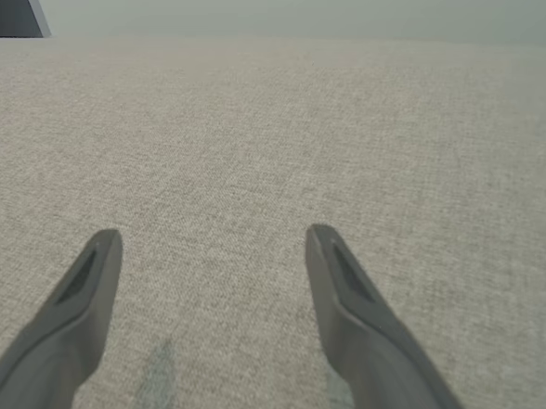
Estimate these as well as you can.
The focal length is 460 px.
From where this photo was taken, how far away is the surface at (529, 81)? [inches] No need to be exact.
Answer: Around 9 in.
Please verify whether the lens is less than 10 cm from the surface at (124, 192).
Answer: no
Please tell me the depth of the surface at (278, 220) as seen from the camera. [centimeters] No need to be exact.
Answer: Depth: 16 cm.
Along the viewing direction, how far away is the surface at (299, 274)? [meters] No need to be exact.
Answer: Maybe 0.14 m.
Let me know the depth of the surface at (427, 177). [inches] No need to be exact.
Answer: About 7 in from the camera.
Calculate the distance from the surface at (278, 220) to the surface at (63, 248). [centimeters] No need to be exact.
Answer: 8 cm or so.
